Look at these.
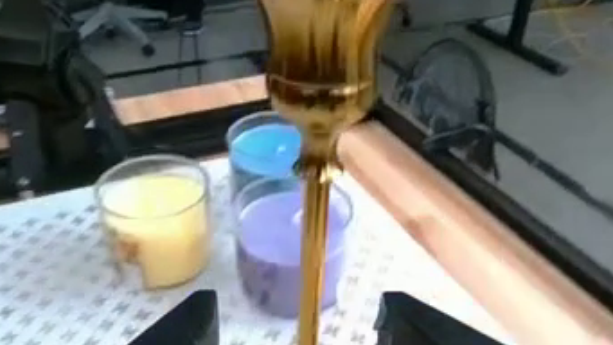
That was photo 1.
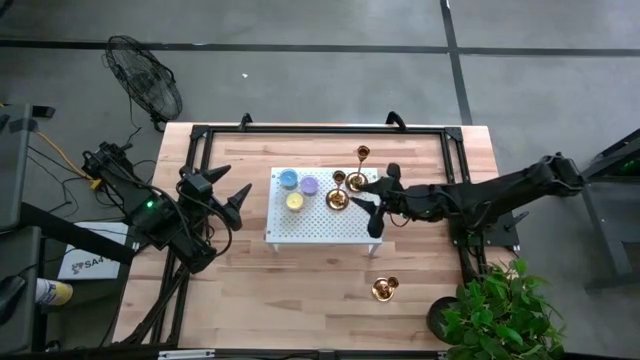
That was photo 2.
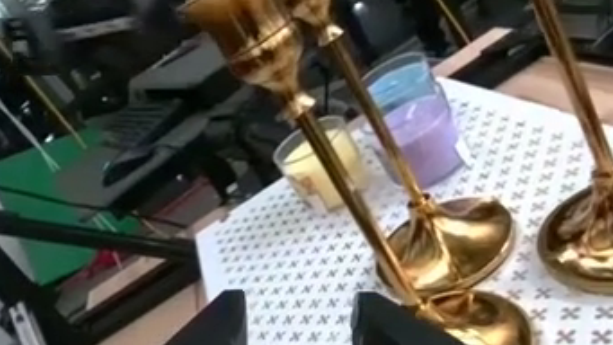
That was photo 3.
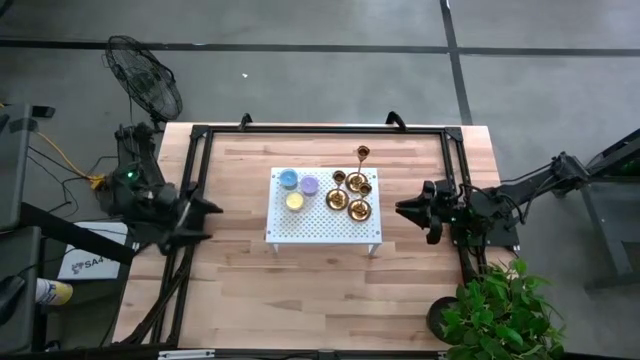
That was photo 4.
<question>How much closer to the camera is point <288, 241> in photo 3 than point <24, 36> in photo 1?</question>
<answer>138 mm.</answer>
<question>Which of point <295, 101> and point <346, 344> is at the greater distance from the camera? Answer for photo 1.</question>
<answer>Point <346, 344>.</answer>
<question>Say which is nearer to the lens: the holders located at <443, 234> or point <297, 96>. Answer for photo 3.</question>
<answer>Point <297, 96>.</answer>
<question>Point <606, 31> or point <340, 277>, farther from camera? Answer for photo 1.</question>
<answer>Point <606, 31>.</answer>
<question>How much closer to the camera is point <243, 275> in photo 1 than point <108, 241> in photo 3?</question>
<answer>457 mm.</answer>
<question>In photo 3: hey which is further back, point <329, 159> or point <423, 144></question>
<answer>Point <423, 144>.</answer>
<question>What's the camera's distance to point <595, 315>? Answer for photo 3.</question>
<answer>About 210 mm.</answer>
